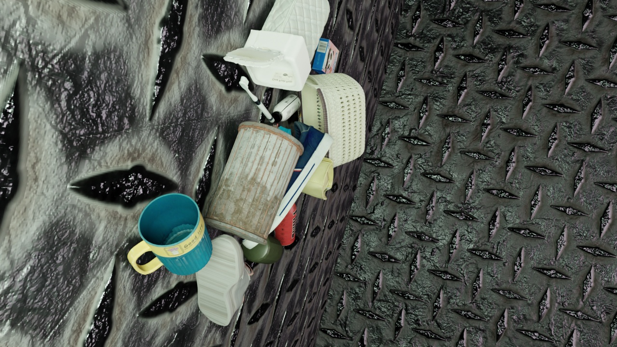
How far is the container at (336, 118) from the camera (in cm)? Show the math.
Edges: (333, 73), (333, 166)
Actual span across the view ≈ 23.6 cm
Span in the image = 166 - 73 = 93 px
Focal length ≈ 440 px
Depth = focal length × actual span / span in the image = 440 × 23.6 / 93 = 111.7 cm
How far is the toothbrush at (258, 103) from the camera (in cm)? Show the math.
Edges: (240, 77), (271, 122)
Actual span across the view ≈ 10.9 cm
Span in the image = √((271 - 240)² + (122 - 77)²) = 55 px
Depth = focal length × actual span / span in the image = 440 × 10.9 / 55 = 87.2 cm
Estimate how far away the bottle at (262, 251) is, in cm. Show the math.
Edges: (241, 249), (283, 249)
Actual span across the view ≈ 10.5 cm
Span in the image = 283 - 241 = 42 px
Depth = focal length × actual span / span in the image = 440 × 10.5 / 42 = 110.0 cm
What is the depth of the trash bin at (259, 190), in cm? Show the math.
Edges: (274, 127), (231, 233)
Actual span across the view ≈ 21.3 cm
Span in the image = √((274 - 231)² + (233 - 127)²) = 114 px
Depth = focal length × actual span / span in the image = 440 × 21.3 / 114 = 82.2 cm
